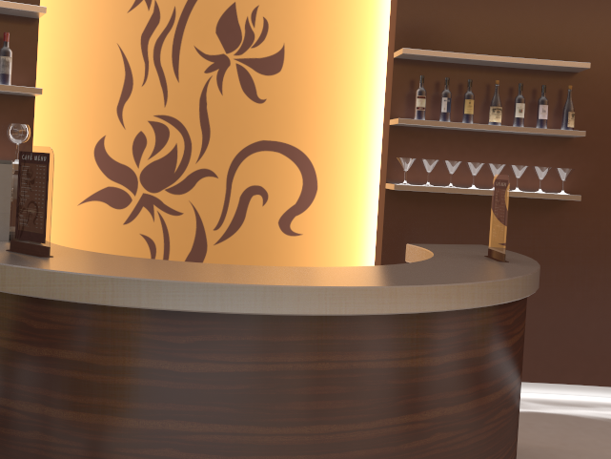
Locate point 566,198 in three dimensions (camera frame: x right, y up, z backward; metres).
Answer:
(1.71, 0.20, -5.42)

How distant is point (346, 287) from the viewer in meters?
2.90

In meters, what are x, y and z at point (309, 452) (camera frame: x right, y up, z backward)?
(0.02, -0.77, -2.97)

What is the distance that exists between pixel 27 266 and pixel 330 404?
1.14 m

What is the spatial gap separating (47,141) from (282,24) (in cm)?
182

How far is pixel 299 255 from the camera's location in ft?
20.6

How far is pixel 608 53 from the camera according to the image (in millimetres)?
5572

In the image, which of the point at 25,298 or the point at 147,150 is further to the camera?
the point at 147,150

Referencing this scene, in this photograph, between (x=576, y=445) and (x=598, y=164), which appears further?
(x=598, y=164)

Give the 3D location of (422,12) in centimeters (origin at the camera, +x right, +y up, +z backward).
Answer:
(78, 144, -553)

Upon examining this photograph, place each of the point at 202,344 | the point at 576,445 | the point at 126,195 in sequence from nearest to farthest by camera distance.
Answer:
the point at 202,344 → the point at 576,445 → the point at 126,195

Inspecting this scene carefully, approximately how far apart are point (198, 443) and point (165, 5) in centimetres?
376

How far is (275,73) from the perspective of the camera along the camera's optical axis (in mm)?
6107

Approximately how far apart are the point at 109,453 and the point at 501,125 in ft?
11.9

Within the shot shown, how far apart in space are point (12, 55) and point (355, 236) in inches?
107

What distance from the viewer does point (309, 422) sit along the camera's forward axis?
2.96m

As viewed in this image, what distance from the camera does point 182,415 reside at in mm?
2920

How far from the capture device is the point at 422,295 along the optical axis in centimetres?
303

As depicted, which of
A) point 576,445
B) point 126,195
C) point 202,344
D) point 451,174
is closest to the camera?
point 202,344

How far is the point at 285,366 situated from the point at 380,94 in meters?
3.76

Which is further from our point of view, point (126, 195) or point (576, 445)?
point (126, 195)

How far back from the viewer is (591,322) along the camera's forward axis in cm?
572

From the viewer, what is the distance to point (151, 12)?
230 inches
